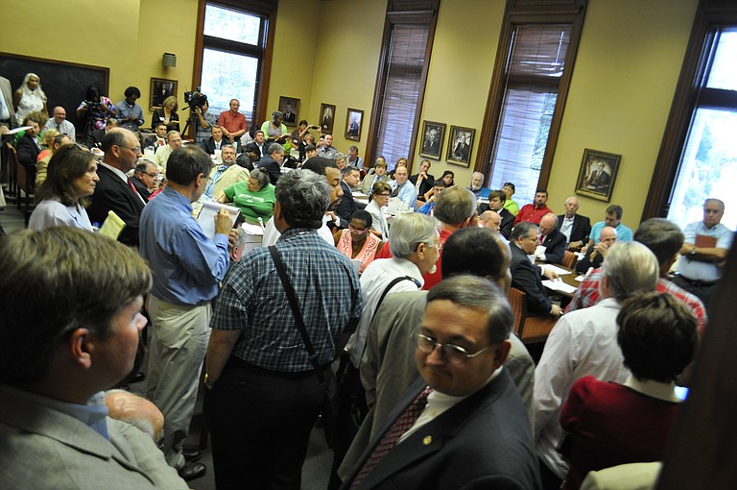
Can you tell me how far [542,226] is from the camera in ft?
22.6

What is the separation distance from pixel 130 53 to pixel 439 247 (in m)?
11.3

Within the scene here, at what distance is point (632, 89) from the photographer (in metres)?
8.32

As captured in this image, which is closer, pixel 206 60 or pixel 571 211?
pixel 571 211

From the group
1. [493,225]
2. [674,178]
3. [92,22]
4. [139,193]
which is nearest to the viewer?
[139,193]

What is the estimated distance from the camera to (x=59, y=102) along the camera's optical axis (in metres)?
11.1

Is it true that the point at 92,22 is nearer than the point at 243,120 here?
Yes

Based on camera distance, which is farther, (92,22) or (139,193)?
(92,22)

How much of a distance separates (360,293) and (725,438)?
2171mm

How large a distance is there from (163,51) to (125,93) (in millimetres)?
1878

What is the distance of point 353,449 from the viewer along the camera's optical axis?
208cm

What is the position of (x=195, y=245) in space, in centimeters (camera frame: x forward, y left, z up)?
(264, 85, 0)

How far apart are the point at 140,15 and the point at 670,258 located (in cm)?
1280

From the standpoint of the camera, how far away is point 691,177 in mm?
7746

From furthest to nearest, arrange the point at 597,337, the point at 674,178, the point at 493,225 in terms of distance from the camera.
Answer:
1. the point at 674,178
2. the point at 493,225
3. the point at 597,337

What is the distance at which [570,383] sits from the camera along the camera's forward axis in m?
2.27

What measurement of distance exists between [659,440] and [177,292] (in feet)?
7.14

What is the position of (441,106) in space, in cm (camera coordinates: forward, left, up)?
(1161, -159, 300)

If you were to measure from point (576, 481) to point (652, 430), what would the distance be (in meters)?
0.32

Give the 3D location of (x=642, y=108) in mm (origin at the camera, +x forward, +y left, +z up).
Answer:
(8188, -4184, 2089)

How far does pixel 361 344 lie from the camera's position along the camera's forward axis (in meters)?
2.77

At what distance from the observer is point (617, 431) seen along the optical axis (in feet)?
5.34

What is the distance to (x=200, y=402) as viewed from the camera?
12.4 ft
